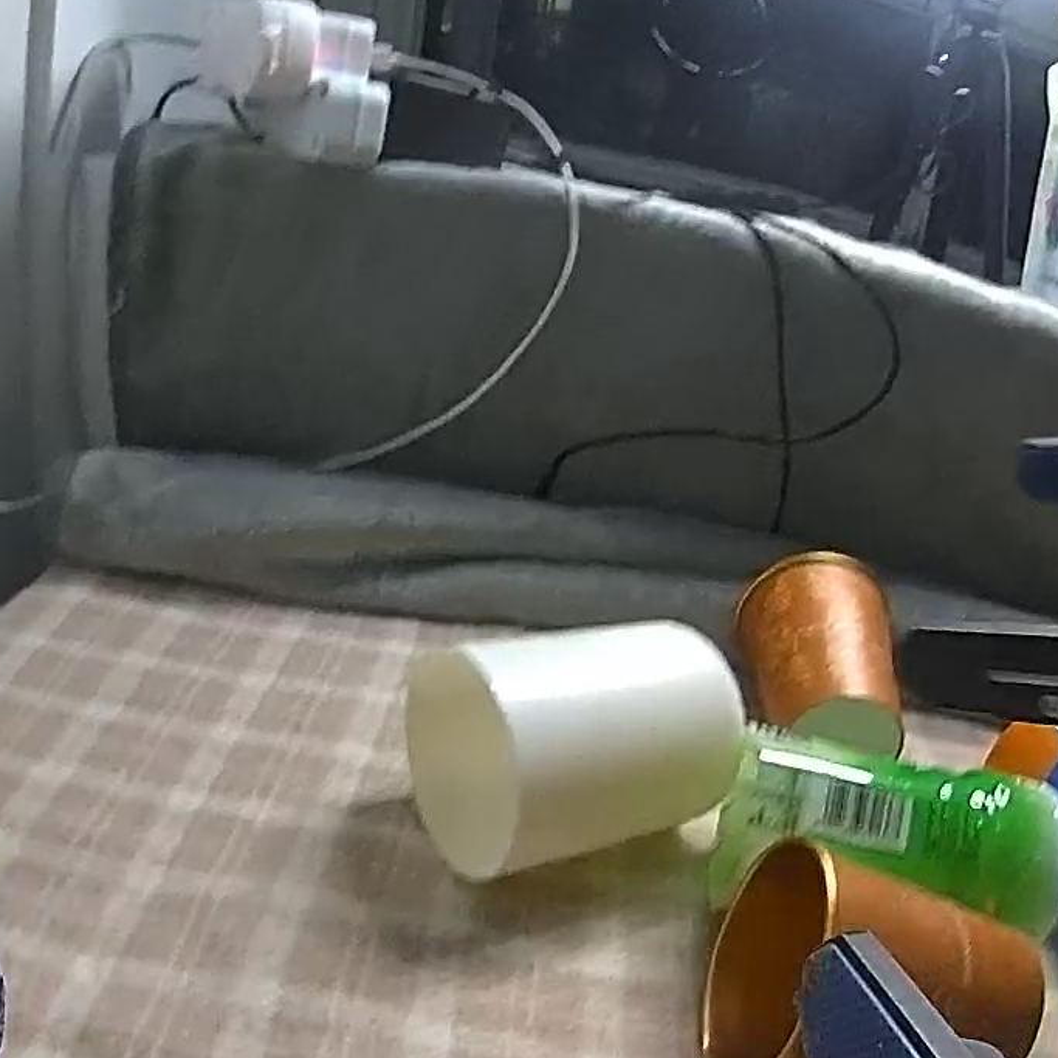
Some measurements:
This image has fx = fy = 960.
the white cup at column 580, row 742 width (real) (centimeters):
6.7
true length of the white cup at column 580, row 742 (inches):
4.3
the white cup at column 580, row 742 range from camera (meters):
0.268
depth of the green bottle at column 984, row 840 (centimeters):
25.0
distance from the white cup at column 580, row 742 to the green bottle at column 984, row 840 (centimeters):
13.3
